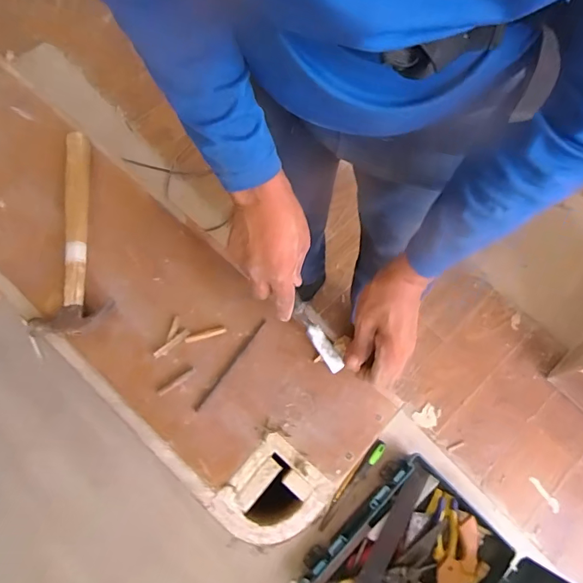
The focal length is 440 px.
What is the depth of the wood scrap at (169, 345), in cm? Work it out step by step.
Opposite edges: (154, 357), (189, 330)
Actual span across the line of sight ~ 5.6 cm
Span in the image = sqrt((189 - 154)**2 + (357 - 330)**2) = 44 px
Depth = focal length * actual span / span in the image = 440 * 5.6 / 44 = 56.0 cm
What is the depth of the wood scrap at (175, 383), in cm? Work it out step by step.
Opposite edges: (157, 395), (194, 368)
Actual span across the line of sight ~ 5.6 cm
Span in the image = sqrt((194 - 157)**2 + (395 - 368)**2) = 46 px
Depth = focal length * actual span / span in the image = 440 * 5.6 / 46 = 53.6 cm
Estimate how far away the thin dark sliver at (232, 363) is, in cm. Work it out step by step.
Opposite edges: (263, 319), (194, 411)
Actual span across the line of sight ~ 14.5 cm
Span in the image = sqrt((263 - 194)**2 + (411 - 319)**2) = 115 px
Depth = focal length * actual span / span in the image = 440 * 14.5 / 115 = 55.5 cm
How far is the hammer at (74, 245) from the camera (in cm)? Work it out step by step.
Opposite edges: (77, 130), (34, 335)
Actual span across the line of sight ~ 28.5 cm
Span in the image = sqrt((77 - 34)**2 + (335 - 130)**2) = 209 px
Depth = focal length * actual span / span in the image = 440 * 28.5 / 209 = 60.0 cm
